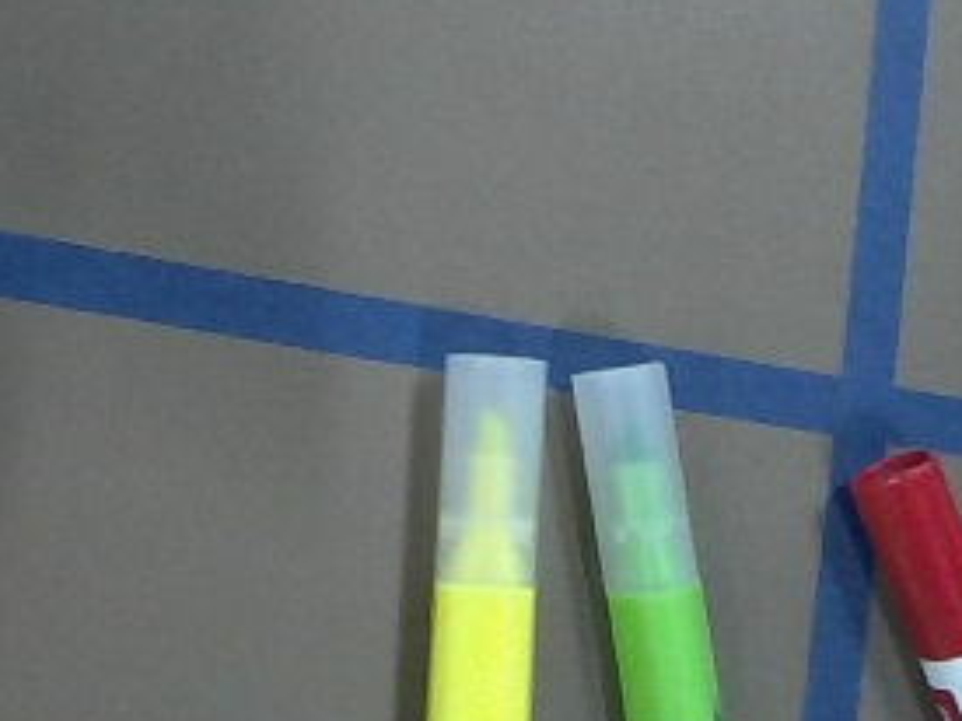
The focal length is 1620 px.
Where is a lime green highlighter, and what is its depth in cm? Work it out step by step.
Pixel: (655, 607)
Endpoints: (623, 716), (720, 702)
Apparent span = √((720 − 623)² + (716 − 702)²) = 98 px
Real span ≈ 1.5 cm
Distance = focal length × real span / apparent span = 1620 × 1.5 / 98 = 24.8 cm
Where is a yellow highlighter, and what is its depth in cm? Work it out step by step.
Pixel: (491, 397)
Endpoints: (427, 699), (529, 703)
Apparent span = √((529 − 427)² + (703 − 699)²) = 102 px
Real span ≈ 1.5 cm
Distance = focal length × real span / apparent span = 1620 × 1.5 / 102 = 23.8 cm
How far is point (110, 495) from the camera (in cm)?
24.8
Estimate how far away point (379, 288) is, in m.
0.26
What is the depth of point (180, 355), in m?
0.25
